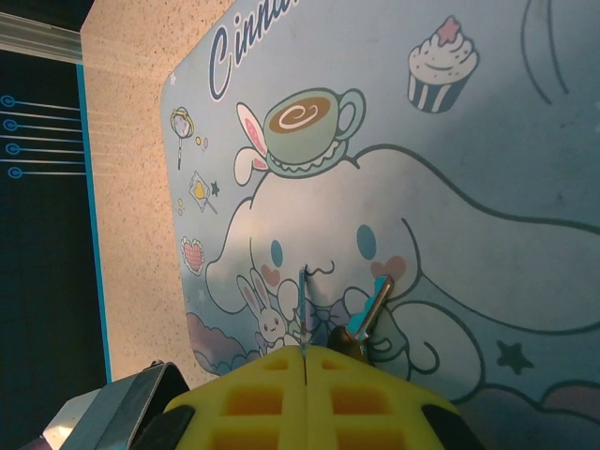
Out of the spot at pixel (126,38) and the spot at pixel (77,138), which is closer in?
Of the two, the spot at pixel (126,38) and the spot at pixel (77,138), the one nearest the camera is the spot at pixel (126,38).
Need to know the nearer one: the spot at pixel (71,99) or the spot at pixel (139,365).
Comparing the spot at pixel (71,99) with the spot at pixel (139,365), the nearer to the camera is the spot at pixel (139,365).
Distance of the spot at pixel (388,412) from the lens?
The z-distance from the camera to the spot at pixel (388,412) is 68 mm.
